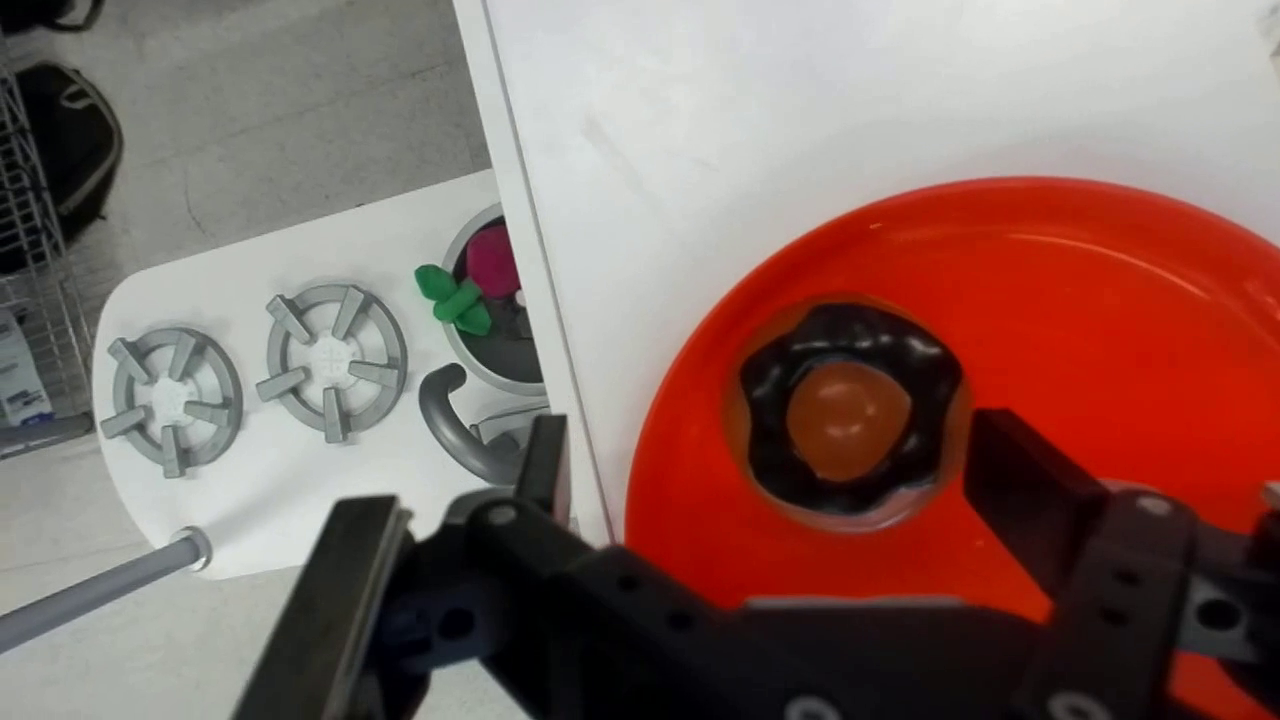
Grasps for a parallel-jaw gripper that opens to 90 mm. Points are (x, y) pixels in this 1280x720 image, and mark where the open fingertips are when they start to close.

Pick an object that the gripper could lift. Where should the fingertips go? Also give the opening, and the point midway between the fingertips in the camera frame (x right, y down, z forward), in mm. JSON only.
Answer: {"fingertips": [[424, 245], [461, 344]], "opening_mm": 89, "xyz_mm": [-167, -55, 628]}

